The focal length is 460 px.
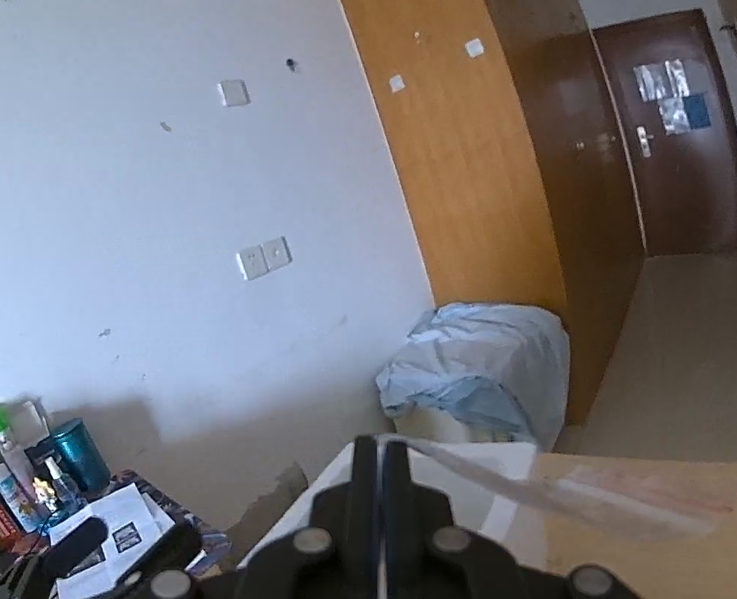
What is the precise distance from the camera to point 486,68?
1.43 meters

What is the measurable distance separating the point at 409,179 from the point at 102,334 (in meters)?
1.29

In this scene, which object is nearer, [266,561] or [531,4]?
[266,561]

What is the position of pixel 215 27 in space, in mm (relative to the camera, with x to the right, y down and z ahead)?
(-487, -877, 1214)

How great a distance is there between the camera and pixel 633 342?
7.234 ft

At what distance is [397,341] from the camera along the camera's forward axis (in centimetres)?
174.1

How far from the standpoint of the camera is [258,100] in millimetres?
1333

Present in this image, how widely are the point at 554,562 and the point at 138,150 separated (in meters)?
1.22

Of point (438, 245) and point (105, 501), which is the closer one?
point (105, 501)

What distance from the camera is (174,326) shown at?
1098 millimetres

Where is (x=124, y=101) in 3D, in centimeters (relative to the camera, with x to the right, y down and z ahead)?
(-64.6, -53.5, 100.6)

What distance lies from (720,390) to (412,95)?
1.79 metres

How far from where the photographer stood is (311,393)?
141.9 centimetres

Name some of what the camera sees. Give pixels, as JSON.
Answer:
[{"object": "translucent sheet", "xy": [526, 485]}]

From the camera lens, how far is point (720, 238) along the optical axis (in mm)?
2929

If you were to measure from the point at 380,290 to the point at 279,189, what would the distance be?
0.54 m

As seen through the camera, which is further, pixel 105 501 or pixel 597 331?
pixel 597 331

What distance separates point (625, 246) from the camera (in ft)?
8.66
